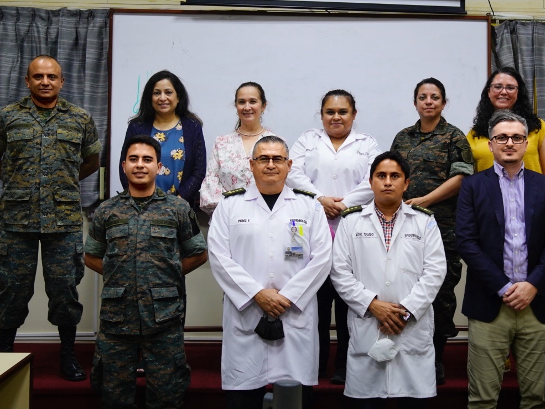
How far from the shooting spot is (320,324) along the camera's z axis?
319 centimetres

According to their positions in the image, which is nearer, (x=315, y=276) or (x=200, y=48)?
(x=315, y=276)

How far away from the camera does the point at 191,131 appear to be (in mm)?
3465

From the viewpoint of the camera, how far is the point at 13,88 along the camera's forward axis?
4.12 metres

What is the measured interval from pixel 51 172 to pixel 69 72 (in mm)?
1313

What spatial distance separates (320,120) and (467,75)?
1.08 meters

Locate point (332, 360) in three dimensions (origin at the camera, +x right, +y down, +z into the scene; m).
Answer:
(0.36, 0.94, 3.58)

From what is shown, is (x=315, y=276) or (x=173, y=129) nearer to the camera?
(x=315, y=276)

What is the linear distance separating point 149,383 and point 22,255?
98 cm

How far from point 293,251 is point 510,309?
1002 millimetres

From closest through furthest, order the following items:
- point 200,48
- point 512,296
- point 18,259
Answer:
point 512,296, point 18,259, point 200,48

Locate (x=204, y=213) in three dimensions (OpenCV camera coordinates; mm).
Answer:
(-464, 63, 4096)

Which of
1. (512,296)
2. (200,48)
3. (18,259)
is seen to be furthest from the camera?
(200,48)

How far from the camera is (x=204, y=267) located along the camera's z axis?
421cm

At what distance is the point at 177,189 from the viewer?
337 cm

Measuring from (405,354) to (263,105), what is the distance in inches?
64.8

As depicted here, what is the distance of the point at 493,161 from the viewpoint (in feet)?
10.1

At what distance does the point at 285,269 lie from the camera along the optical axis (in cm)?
270

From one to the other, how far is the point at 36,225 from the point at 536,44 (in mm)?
3545

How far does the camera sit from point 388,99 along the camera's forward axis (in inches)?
163

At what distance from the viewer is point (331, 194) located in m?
3.21

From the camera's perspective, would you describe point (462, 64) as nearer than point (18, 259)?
No

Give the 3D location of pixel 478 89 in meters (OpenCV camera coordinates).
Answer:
(1.45, -0.80, 4.13)
